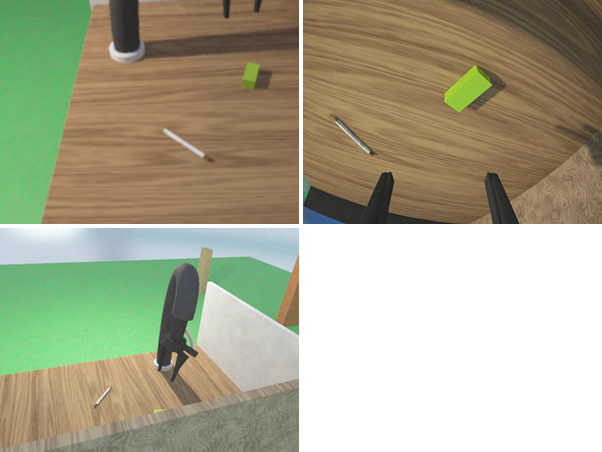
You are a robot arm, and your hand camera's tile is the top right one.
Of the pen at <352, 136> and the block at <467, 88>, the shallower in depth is the block.
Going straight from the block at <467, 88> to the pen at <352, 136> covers 9.8 in.
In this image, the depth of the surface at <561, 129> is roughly 12.1 in.
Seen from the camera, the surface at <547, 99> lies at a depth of 10.3 in.
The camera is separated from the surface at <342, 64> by 8.6 in.
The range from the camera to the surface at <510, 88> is 9.9 in.
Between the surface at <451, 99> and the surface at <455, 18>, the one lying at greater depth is the surface at <451, 99>.
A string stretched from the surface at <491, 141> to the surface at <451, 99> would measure 5.4 in.
